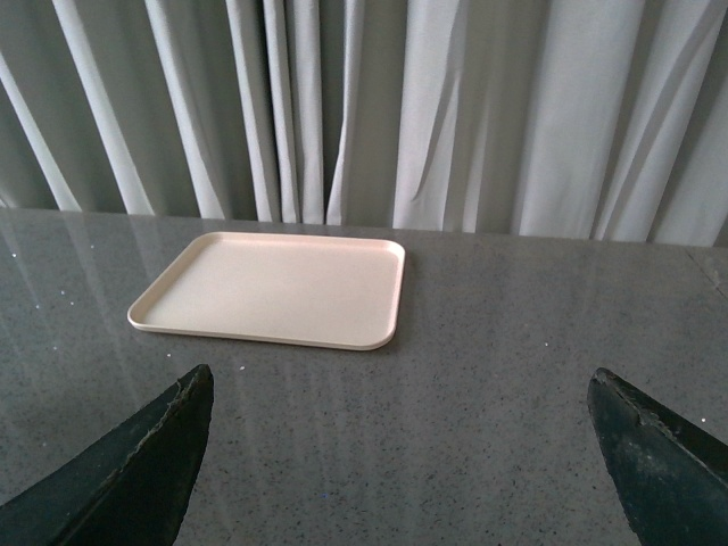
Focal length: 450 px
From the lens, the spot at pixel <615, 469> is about 0.090 metres away.
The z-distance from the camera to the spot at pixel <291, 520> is 0.321 metres.
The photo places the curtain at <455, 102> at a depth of 0.561 metres.
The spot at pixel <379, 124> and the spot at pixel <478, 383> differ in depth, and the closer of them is the spot at pixel <478, 383>.
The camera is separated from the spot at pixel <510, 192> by 0.669 metres.
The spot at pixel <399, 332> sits 0.497 metres from the camera.
